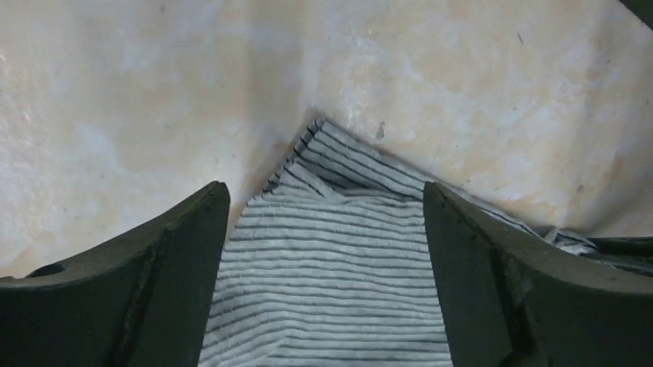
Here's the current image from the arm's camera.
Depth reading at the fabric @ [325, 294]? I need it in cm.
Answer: 24 centimeters.
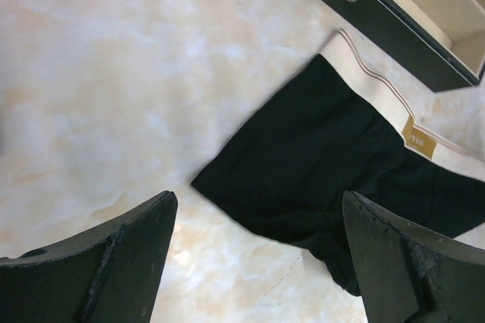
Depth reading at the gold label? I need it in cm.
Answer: 31 centimeters.
